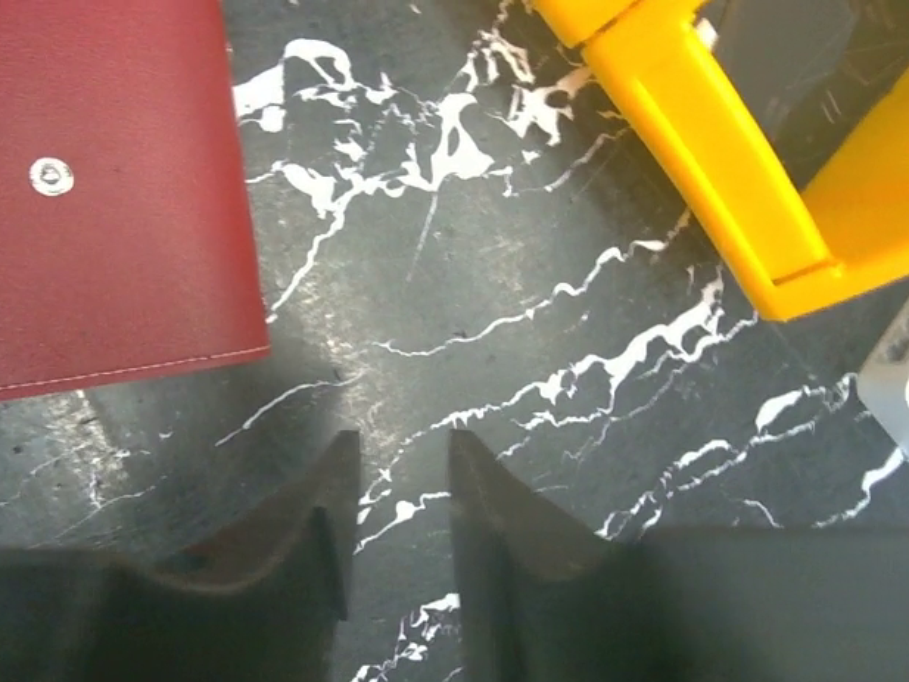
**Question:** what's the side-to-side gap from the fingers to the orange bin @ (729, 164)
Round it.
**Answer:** Right 10 cm.

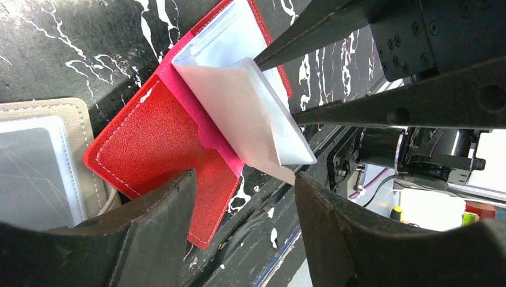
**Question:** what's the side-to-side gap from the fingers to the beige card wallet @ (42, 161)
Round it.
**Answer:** Left 9 cm.

